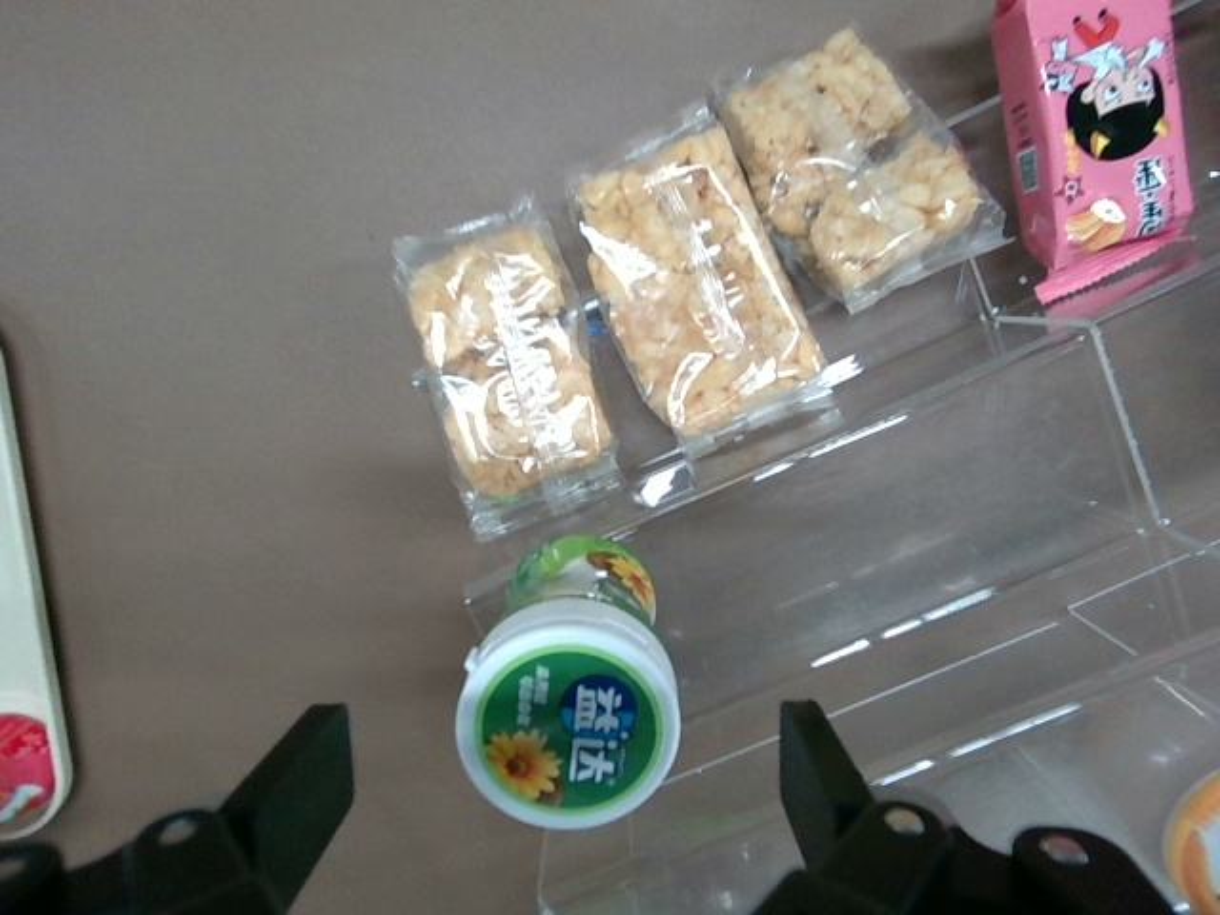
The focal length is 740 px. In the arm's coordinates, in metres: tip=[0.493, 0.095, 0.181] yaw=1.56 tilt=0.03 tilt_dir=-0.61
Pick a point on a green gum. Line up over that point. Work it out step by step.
Green gum: at (567, 710)
Where the gripper would land: (578, 672)
Offset right in the picture ≈ -0.003 m
Offset up in the picture ≈ -0.010 m
Picture right, in the arm's axes = (cos(yaw), sin(yaw)) = (cos(1.56), sin(1.56)) = (0.011, 1.000)
Picture up, in the arm's axes = (-sin(yaw), cos(yaw)) = (-1.000, 0.011)
Move = offset right × picture right + offset up × picture up = -0.003 × (0.011, 1.000) + (-0.010) × (-1.000, 0.011) = (0.010, -0.003) m
New position = tip + move = (0.493, 0.095) + (0.010, -0.003) = (0.503, 0.092) m
Distance to move = √(0.010² + (-0.003)²) = 0.010 m
Lined up already (within 0.02 m)? 0.010 < 0.02, so yes
